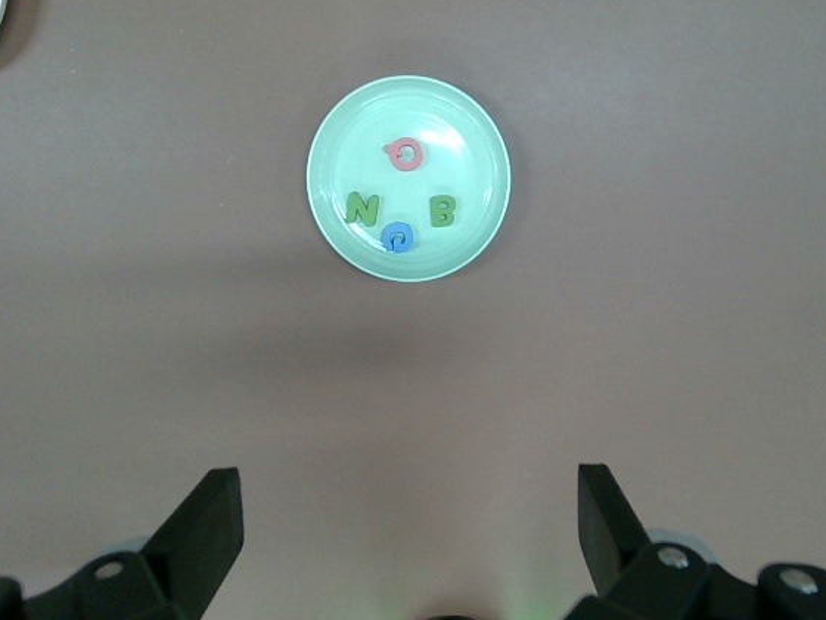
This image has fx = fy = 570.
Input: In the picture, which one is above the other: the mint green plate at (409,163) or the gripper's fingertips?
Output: the mint green plate at (409,163)
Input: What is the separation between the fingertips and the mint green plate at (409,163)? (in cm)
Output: 44.1 centimetres
